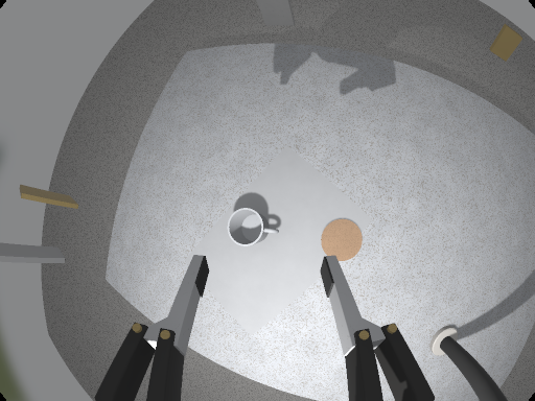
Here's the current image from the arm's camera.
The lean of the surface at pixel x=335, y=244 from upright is 90 degrees.
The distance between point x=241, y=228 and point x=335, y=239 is 233 millimetres.
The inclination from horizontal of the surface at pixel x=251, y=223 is 1 degree.
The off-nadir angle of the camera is 17 degrees.
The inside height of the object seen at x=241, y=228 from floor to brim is 66 millimetres.
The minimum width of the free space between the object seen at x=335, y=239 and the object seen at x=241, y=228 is 100 millimetres.
